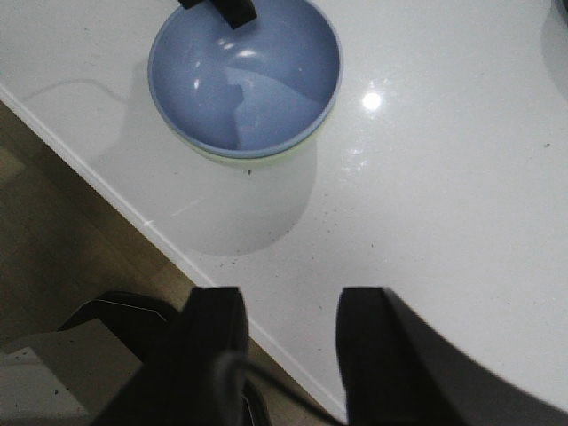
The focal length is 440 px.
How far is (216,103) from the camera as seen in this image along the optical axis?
1.163 feet

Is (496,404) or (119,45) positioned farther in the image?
(119,45)

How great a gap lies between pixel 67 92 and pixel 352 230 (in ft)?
0.89

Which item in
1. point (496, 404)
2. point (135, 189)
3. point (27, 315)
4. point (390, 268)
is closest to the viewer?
point (496, 404)

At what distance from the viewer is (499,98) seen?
37.5 centimetres

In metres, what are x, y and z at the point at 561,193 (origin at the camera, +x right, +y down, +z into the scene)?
(0.221, -0.008, 0.348)

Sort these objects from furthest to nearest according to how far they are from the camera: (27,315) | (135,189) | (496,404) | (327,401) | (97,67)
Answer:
(27,315)
(97,67)
(135,189)
(327,401)
(496,404)

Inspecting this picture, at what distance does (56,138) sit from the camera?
37.2 cm

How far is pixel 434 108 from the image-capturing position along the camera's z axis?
374 millimetres

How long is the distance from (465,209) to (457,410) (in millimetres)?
303

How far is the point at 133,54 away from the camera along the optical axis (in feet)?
1.30

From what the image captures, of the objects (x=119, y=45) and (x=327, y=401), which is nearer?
(x=327, y=401)

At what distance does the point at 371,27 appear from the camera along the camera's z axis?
0.40 m

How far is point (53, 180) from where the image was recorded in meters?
1.26

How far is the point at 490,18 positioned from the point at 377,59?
114mm

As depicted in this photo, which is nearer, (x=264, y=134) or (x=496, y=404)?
(x=496, y=404)

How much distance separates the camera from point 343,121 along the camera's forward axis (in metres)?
0.37

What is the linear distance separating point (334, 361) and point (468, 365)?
0.25 meters

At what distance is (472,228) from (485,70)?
0.479ft

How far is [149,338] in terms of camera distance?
3.272ft

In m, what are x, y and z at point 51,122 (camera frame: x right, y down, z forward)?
(-0.196, -0.069, 0.376)

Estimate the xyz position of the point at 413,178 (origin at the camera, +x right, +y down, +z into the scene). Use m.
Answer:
(0.107, -0.019, 0.353)

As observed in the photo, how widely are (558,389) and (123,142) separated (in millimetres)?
376
